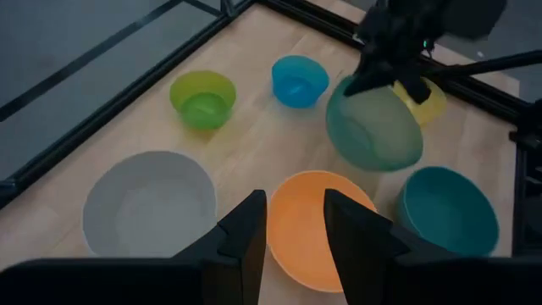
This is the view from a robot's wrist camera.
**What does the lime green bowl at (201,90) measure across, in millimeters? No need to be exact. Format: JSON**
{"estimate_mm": 116}

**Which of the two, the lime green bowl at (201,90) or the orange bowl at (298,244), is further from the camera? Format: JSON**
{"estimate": "lime green bowl"}

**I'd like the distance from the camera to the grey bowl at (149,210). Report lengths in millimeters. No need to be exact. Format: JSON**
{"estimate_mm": 421}

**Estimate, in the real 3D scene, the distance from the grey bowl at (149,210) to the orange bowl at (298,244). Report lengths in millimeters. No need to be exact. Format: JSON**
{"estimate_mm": 236}

